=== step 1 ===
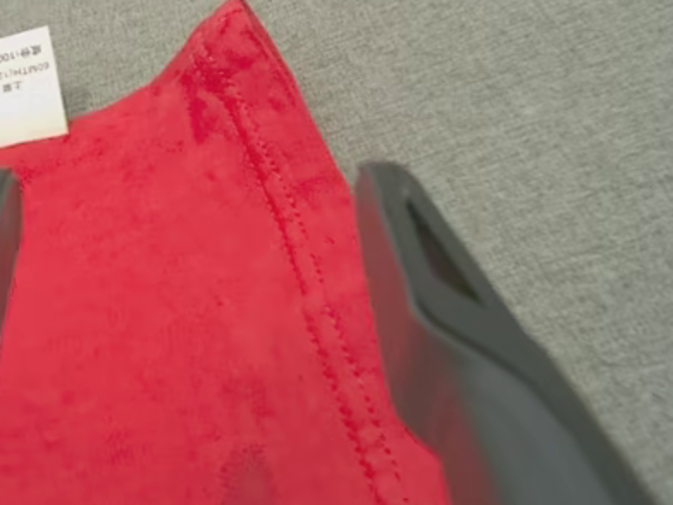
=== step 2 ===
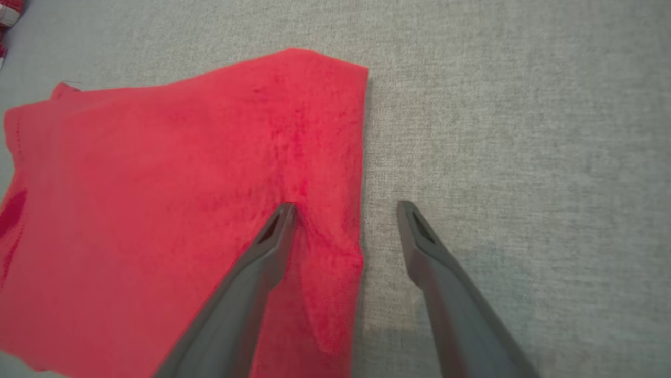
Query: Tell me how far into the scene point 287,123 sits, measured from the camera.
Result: Point 287,123 is at a depth of 12.3 cm.
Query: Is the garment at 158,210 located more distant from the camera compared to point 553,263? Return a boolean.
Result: True
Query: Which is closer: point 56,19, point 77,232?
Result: Comparing how far point 56,19 and point 77,232 are from the camera, the nearer is point 77,232.
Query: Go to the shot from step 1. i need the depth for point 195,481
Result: Looking through the camera, point 195,481 is about 16.1 cm away.
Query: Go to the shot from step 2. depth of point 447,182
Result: Seen from the camera, point 447,182 lies at a depth of 10.2 cm.
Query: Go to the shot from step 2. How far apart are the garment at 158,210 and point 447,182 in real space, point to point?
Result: The vector from the garment at 158,210 to point 447,182 has a length of 14.2 cm.
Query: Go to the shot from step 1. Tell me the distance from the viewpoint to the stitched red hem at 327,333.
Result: The photo places the stitched red hem at 327,333 at a depth of 17.1 cm.
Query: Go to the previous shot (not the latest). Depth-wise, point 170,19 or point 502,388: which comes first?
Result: In the comparison between point 170,19 and point 502,388, the closer to the camera is point 502,388.
